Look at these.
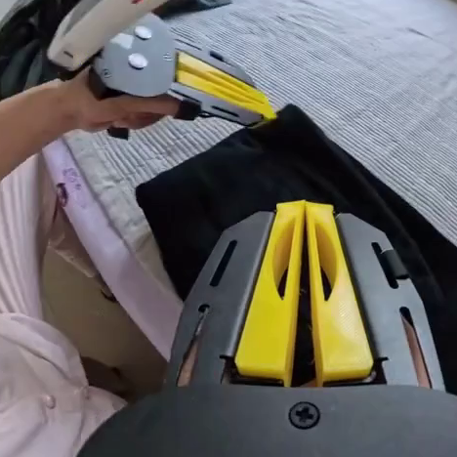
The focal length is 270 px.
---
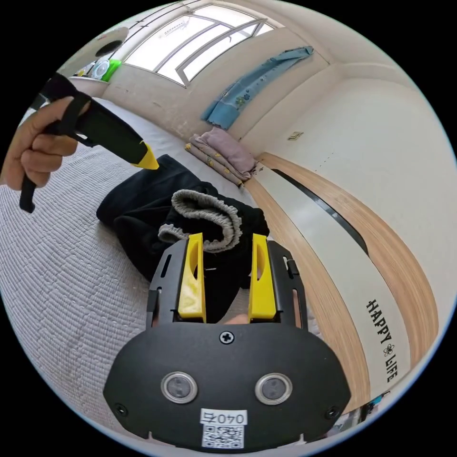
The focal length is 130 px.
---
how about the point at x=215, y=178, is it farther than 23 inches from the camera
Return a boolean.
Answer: true
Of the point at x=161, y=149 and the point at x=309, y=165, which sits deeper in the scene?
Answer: The farther one is the point at x=309, y=165.
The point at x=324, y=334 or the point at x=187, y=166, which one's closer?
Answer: The closer one is the point at x=324, y=334.
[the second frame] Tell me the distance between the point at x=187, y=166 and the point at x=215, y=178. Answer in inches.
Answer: roughly 12.4 inches
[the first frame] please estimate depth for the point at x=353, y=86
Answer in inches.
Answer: Somewhere near 21.8 inches.
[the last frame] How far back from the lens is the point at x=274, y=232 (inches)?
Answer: 34.9 inches, roughly.
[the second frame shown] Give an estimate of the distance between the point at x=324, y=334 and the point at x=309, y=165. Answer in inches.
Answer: About 50.7 inches, straight-line.
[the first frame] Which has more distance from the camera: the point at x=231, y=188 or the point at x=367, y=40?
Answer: The point at x=367, y=40, by depth.
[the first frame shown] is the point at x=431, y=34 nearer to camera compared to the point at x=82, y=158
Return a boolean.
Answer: false
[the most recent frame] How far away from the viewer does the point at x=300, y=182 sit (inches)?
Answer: Looks like 39.3 inches.
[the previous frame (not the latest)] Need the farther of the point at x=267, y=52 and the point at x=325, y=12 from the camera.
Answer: That's the point at x=325, y=12.
